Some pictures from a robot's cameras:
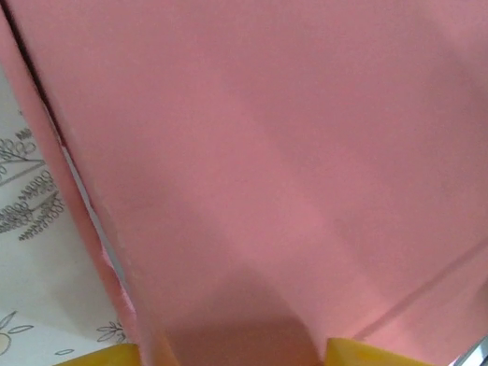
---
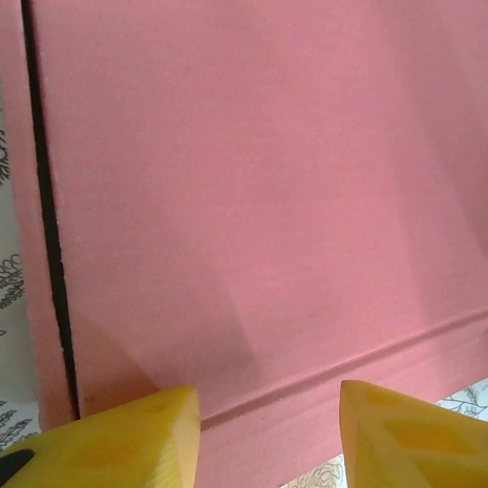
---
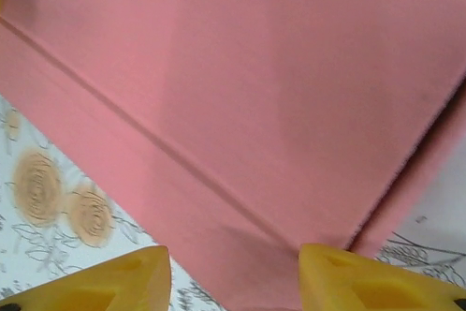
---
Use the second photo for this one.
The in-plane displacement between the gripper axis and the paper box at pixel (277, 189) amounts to 0 cm to the right and 4 cm up.
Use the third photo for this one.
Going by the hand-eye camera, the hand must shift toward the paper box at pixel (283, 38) up.
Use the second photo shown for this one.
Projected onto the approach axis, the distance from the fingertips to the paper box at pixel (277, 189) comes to 4 cm.
